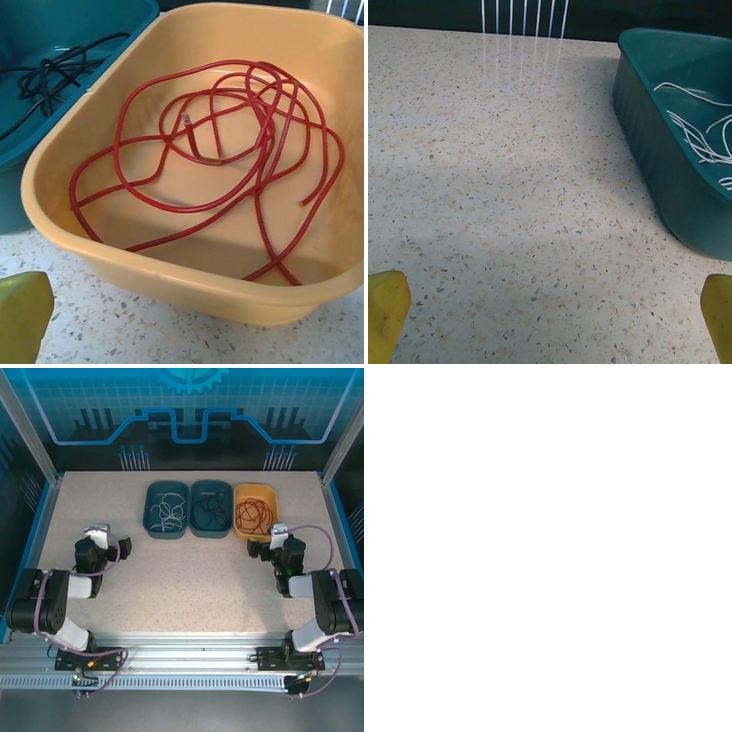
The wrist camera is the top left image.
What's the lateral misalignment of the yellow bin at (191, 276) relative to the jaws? left: 0.3 inches
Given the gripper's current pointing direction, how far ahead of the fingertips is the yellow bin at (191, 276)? 0.6 inches
